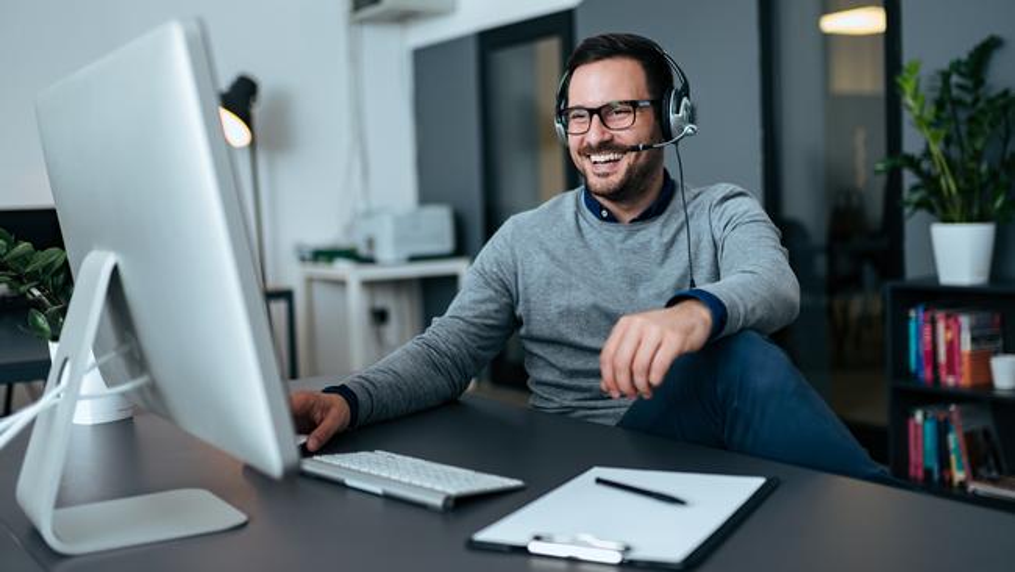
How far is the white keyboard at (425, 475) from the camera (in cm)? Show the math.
Opposite edges: (300, 463), (523, 485)
Real span ~ 22.3 cm
Span in pixels = sqrt((523 - 300)**2 + (485 - 463)**2) = 224 px
Focal length ~ 1050 px
Distance from the camera = focal length * real span / span in pixels = 1050 * 22.3 / 224 = 104.5 cm
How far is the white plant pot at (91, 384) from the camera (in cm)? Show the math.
Opposite edges: (57, 342), (88, 426)
Real span ~ 12.2 cm
Span in pixels = sqrt((88 - 57)**2 + (426 - 342)**2) = 90 px
Distance from the camera = focal length * real span / span in pixels = 1050 * 12.2 / 90 = 142.3 cm
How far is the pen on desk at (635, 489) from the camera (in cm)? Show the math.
Opposite edges: (594, 479), (687, 503)
Real span ~ 8.8 cm
Span in pixels = sqrt((687 - 594)**2 + (503 - 479)**2) = 96 px
Distance from the camera = focal length * real span / span in pixels = 1050 * 8.8 / 96 = 96.2 cm
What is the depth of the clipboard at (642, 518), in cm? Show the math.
Opposite edges: (470, 541), (776, 481)
Real span ~ 26.5 cm
Span in pixels = sqrt((776 - 470)**2 + (541 - 481)**2) = 312 px
Distance from the camera = focal length * real span / span in pixels = 1050 * 26.5 / 312 = 89.2 cm
